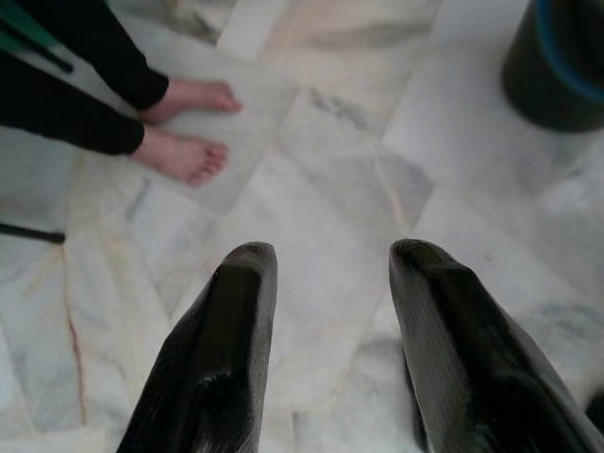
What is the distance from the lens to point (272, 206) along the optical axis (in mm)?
733

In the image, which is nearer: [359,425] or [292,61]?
[359,425]

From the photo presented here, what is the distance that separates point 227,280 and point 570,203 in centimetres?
75.3

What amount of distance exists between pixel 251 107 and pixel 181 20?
29.8 cm

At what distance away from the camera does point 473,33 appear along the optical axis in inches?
31.33

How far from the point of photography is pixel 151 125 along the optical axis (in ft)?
2.705

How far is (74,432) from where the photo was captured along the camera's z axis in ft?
2.322

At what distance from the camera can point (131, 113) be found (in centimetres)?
85.0

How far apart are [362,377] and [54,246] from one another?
0.686 meters

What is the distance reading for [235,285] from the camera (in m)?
0.071

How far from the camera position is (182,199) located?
778mm

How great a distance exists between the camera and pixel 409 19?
0.812 metres

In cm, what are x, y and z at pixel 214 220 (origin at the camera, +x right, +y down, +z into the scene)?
(-17.5, -1.3, 75.1)

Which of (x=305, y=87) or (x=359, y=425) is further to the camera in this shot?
(x=305, y=87)

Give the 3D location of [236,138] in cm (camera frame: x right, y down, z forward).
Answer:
(-13.9, -18.2, 78.7)

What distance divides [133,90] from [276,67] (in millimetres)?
291

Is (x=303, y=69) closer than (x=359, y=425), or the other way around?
(x=359, y=425)

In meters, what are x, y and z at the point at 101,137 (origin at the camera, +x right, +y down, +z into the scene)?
(-0.366, -0.162, 0.689)

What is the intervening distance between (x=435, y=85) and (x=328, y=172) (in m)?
0.282

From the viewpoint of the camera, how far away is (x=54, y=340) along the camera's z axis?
0.758 meters

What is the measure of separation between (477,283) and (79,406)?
85.5 centimetres
